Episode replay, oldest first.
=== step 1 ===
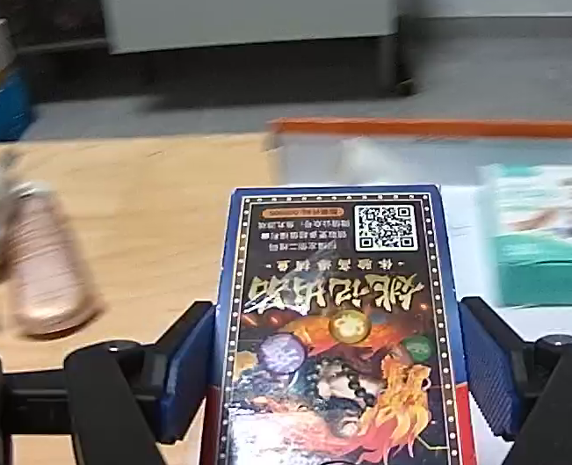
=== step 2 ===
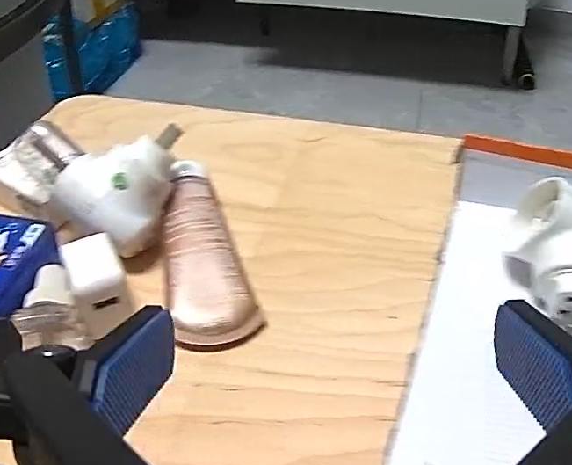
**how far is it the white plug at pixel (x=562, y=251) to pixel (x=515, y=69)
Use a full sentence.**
Going straight from the white plug at pixel (x=562, y=251) to pixel (x=515, y=69) covers 1.252 m.

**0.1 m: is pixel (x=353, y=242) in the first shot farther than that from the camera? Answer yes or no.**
yes

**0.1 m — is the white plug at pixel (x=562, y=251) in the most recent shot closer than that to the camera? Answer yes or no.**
no

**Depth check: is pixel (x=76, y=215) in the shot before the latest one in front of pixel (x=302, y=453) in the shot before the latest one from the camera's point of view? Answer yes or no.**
no

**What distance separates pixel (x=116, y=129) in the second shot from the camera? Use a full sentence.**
Looking through the camera, pixel (x=116, y=129) in the second shot is about 0.506 m away.

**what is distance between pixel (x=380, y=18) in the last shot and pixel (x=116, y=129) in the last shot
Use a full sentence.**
Pixel (x=380, y=18) in the last shot and pixel (x=116, y=129) in the last shot sit about 1.357 m from each other.

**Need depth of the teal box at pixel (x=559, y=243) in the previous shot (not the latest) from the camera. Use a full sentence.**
The z-distance from the camera to the teal box at pixel (x=559, y=243) in the previous shot (not the latest) is 0.323 m.

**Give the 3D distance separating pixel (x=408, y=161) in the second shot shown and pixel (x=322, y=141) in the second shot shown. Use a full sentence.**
Pixel (x=322, y=141) in the second shot shown lies at a distance from pixel (x=408, y=161) in the second shot shown of about 0.067 m.

